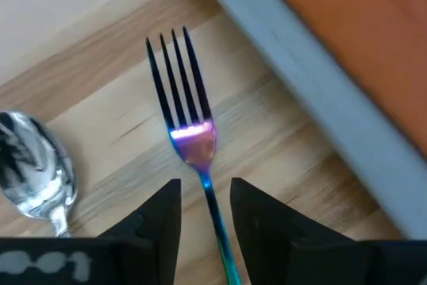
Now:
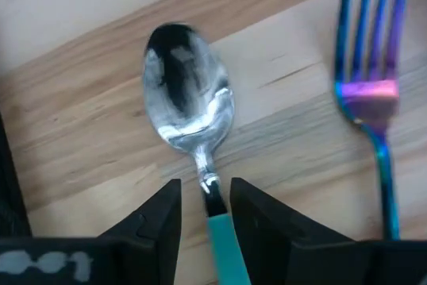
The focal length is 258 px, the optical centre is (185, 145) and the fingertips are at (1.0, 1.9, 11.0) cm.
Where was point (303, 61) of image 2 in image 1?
[142, 116]
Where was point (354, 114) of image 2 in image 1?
[184, 155]
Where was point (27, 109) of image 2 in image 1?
out of view
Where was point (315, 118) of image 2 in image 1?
[158, 163]
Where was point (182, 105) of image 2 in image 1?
[29, 179]
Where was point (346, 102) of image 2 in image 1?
[178, 145]
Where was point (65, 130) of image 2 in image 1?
out of view
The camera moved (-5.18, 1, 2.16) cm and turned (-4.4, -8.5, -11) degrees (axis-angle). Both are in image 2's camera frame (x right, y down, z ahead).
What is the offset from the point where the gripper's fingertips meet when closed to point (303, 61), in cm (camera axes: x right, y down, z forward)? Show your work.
In image 1: (142, 116)
Lens distortion: small
Without the rotation = (142, 116) rotated by (4.4, 8.5, 11) degrees = (188, 92)
Disparity in x = 188 - 303 = -115 px
Pixels from centre = 188 - 185 = 3 px
Depth = (focal length * move right - pixels from centre * move ahead) / disparity = (258 * (-5.18) - 3 * 2.16) / (-115) = (-1336.44 - 6.48) / (-115) = -1342.92 / (-115) = 11.7 cm
Right of the camera = (x - centre x) * depth / focal length = (303 - 185) * 11.7 / 258 = 5.4 cm
Down from the camera = (y - centre y) * depth / focal length = (61 - 145) * 11.7 / 258 = -3.8 cm
Offset = (right, down, depth) - fingertips = (5.4, -3.8, 11.7) - (1.0, 1.9, 11.0) = (4.4, -5.7, 0.7) cm
Between the fingers? no
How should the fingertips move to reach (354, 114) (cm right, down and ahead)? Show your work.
In image 1: (184, 155)
Lens distortion: small
Without the rotation = (184, 155) rotated by (4.4, 8.5, 11) degrees = (222, 139)
Disparity in x = 222 - 354 = -132 px
Pixels from centre = 222 - 185 = 37 px
Depth = (focal length * move right - pixels from centre * move ahead) / disparity = (258 * (-5.18) - 37 * 2.16) / (-132) = (-1336.44 - 79.92) / (-132) = -1416.36 / (-132) = 10.7 cm
Right of the camera = (x - centre x) * depth / focal length = (354 - 185) * 10.7 / 258 = 7.0 cm
Down from the camera = (y - centre y) * depth / focal length = (114 - 145) * 10.7 / 258 = -1.3 cm
Offset = (right, down, depth) - fingertips = (7.0, -1.3, 10.7) - (1.0, 1.9, 11.0) = (6.0, -3.2, -0.3) cm
Between the fingers? no
